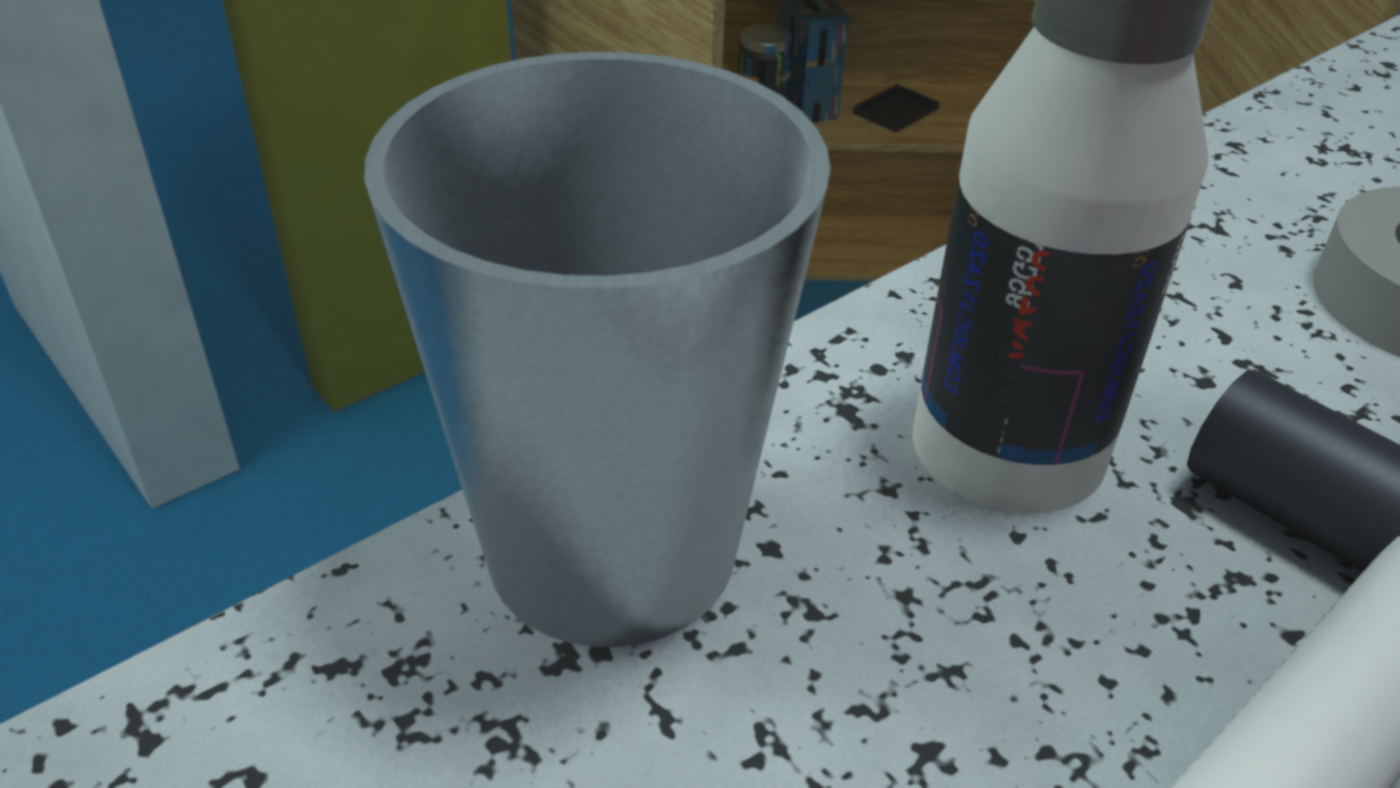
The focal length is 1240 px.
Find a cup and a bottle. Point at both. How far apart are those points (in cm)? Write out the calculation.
Cup: at (612, 371), depth: about 18.8 cm
Bottle: at (1062, 250), depth: about 23.2 cm
Gap in the image plane: about 8.4 cm
Depth gap = 23.2 - 18.8 = 4.4 cm
Distance = sqrt(gap in the image plane^2 + depth gap^2) = sqrt(8.4^2 + 4.4^2) = 9.5 cm
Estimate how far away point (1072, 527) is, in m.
0.27
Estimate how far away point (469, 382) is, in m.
0.20
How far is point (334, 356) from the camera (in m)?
1.57
